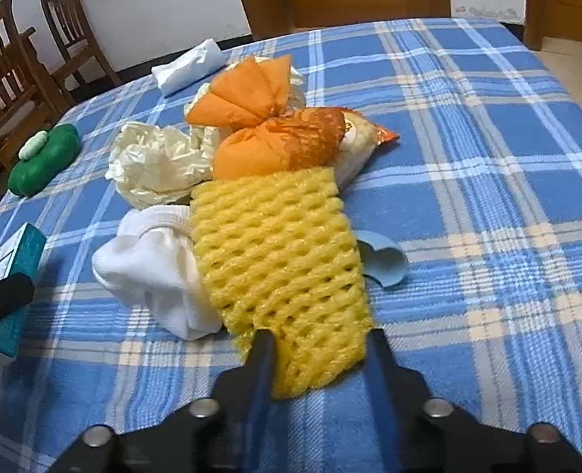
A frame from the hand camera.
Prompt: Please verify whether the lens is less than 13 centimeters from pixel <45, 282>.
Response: no

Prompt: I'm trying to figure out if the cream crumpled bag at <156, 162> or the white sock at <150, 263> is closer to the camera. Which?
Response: the white sock

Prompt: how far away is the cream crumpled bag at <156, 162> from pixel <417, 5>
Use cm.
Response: The distance is about 186.9 centimeters.

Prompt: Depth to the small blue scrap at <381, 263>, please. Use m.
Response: Somewhere near 0.138 meters.

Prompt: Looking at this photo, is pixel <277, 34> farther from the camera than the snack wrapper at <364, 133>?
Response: yes

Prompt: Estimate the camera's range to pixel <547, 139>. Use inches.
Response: Its depth is about 6.6 inches.

